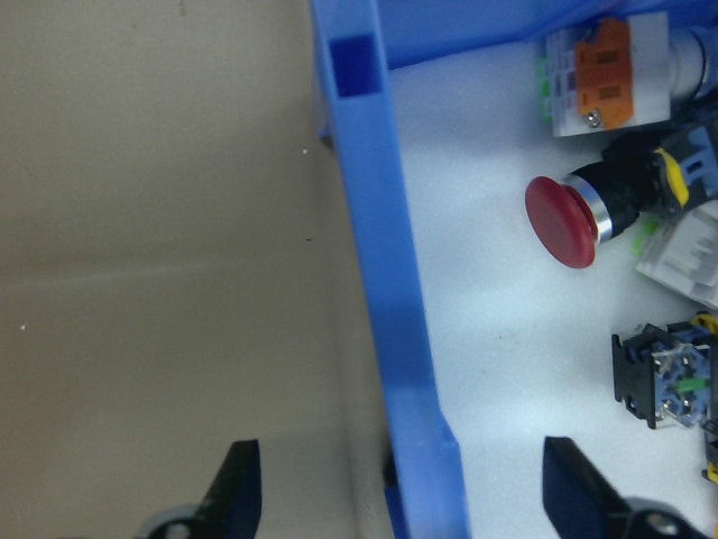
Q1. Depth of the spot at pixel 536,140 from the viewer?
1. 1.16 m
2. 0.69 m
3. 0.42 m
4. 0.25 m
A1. 4.

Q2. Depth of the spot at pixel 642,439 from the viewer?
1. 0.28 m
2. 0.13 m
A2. 1.

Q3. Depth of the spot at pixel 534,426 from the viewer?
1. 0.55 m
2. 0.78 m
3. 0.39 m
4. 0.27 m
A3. 4.

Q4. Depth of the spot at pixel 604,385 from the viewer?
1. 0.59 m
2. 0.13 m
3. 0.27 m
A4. 3.

